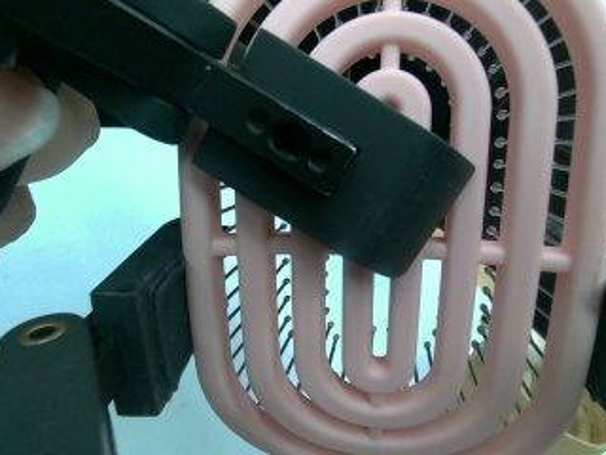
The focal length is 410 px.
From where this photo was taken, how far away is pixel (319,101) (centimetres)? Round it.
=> 6 centimetres.
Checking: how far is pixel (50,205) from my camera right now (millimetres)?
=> Roughly 306 millimetres.
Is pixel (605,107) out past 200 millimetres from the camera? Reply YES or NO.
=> NO.
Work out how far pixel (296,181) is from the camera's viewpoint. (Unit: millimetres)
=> Somewhere near 66 millimetres.
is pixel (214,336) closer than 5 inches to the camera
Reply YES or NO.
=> YES.
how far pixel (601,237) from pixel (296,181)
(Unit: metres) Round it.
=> Roughly 0.05 metres in a straight line.
